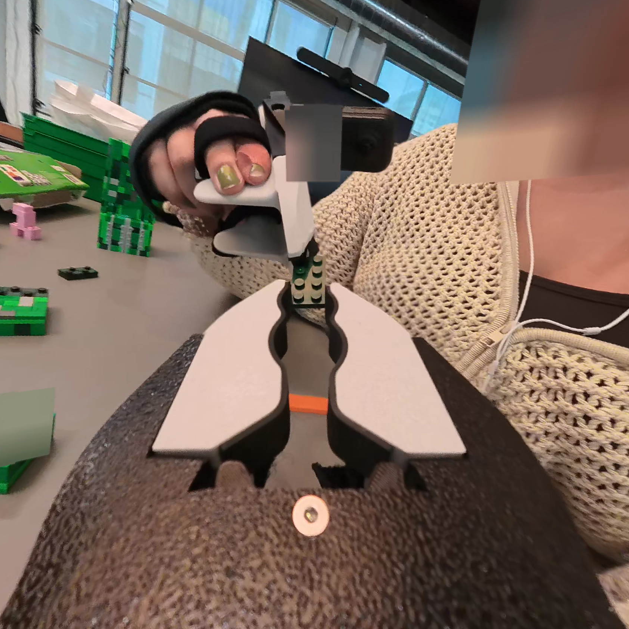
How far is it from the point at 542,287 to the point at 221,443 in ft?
0.823

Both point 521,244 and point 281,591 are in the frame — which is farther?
point 521,244

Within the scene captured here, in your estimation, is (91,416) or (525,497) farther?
(91,416)

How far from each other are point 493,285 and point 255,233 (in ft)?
0.602

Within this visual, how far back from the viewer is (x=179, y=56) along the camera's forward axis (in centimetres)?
334.9

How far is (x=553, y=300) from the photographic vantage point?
0.219 metres

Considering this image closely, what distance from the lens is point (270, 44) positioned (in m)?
3.495

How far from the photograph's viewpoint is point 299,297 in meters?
0.133

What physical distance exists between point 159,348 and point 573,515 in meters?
0.319

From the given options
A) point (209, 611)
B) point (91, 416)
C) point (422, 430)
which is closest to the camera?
point (209, 611)

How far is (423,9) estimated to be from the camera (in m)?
3.256

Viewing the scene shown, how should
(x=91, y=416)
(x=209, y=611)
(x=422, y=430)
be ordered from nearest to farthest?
(x=209, y=611)
(x=422, y=430)
(x=91, y=416)

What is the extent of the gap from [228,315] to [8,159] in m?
0.567

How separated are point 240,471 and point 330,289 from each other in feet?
0.245

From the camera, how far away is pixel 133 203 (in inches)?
16.46

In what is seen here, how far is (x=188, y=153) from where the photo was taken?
182mm

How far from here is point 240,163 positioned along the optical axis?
0.153 metres

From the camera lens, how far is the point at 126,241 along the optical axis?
16.73 inches

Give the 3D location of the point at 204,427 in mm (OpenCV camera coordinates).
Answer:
(-25, 25, 68)

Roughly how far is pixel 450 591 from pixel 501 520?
0.018 meters

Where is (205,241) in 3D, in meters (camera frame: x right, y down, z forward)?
(-0.118, -0.079, 0.317)

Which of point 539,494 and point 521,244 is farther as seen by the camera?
point 521,244

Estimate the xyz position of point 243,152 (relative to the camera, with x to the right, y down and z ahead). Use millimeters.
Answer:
(-38, -87, 156)
